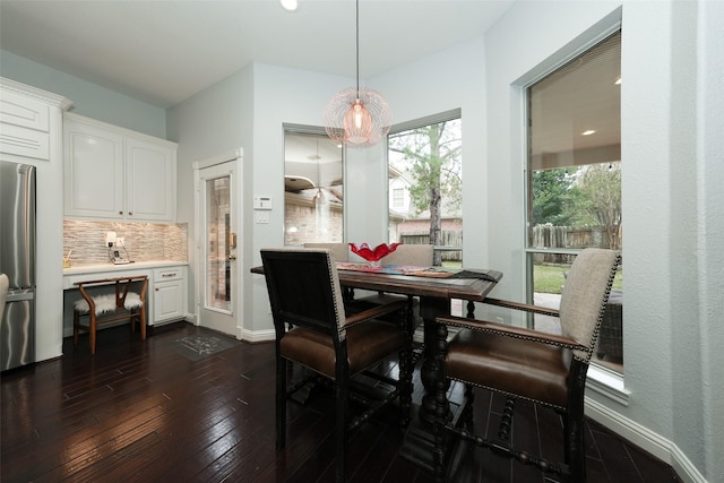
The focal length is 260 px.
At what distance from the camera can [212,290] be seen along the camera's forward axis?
3.47 metres

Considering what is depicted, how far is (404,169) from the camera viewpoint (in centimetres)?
325

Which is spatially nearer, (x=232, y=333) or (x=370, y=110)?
(x=370, y=110)

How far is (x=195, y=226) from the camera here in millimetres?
3529

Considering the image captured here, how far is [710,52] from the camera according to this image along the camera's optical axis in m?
1.10

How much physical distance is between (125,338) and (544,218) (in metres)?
4.56

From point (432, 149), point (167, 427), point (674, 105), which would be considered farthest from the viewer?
point (432, 149)

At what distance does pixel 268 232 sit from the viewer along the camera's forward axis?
3045 millimetres

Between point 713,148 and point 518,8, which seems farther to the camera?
point 518,8

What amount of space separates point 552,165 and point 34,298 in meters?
4.70

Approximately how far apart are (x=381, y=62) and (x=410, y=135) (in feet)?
2.85

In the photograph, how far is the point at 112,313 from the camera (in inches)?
137

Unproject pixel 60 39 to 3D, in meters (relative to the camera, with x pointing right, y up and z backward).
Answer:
(-3.00, 2.02, -2.61)

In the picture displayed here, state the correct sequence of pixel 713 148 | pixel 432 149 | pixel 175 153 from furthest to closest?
pixel 175 153, pixel 432 149, pixel 713 148

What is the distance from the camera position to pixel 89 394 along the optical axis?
1.93 metres

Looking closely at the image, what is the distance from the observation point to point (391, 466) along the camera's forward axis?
131 centimetres

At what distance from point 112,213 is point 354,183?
9.80ft

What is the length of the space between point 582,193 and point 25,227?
457cm

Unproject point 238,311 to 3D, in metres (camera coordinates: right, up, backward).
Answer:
(-1.46, -0.83, -3.09)

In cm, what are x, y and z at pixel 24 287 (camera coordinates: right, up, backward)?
(-297, -41, -231)

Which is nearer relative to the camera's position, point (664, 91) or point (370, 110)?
point (664, 91)

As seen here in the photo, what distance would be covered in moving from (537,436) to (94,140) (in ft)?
16.3

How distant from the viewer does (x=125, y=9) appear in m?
2.29
